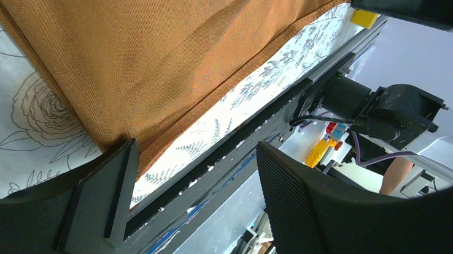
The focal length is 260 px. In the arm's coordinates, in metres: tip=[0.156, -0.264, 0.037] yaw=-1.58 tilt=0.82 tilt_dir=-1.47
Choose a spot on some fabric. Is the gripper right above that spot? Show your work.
Fabric: pixel (131, 30)
Where the gripper would land: (164, 119)
Offset right in the image ≈ -0.011 m
Offset up in the image ≈ 0.064 m
Image right, in the arm's axes = (cos(yaw), sin(yaw)) = (cos(-1.58), sin(-1.58)) = (-0.009, -1.000)
Image up, in the arm's axes = (-sin(yaw), cos(yaw)) = (1.000, -0.009)
Move = offset right × image right + offset up × image up = -0.011 × (-0.009, -1.000) + 0.064 × (1.000, -0.009) = (0.064, 0.010) m
Target = tip + move = (0.156, -0.264) + (0.064, 0.010) = (0.220, -0.254) m
Length of the move = √(0.064² + 0.010²) = 0.065 m
Lined up (within 0.02 m)? 0.065 ≥ 0.02, so no
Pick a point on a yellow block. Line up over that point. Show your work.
Yellow block: pixel (364, 18)
Where the gripper would land: (164, 119)
Offset right in the image ≈ 0.347 m
Offset up in the image ≈ -0.049 m (as if seen from straight overhead; perspective puts the point's pixel above the landing spot)
Image right, in the arm's axes = (cos(yaw), sin(yaw)) = (cos(-1.58), sin(-1.58)) = (-0.009, -1.000)
Image up, in the arm's axes = (-sin(yaw), cos(yaw)) = (1.000, -0.009)
Move = offset right × image right + offset up × image up = 0.347 × (-0.009, -1.000) + (-0.049) × (1.000, -0.009) = (-0.052, -0.347) m
Target = tip + move = (0.156, -0.264) + (-0.052, -0.347) = (0.104, -0.611) m
Length of the move = √((-0.052)² + (-0.347)²) = 0.351 m
Lined up before moving (within 0.02 m)? 0.351 ≥ 0.02, so no
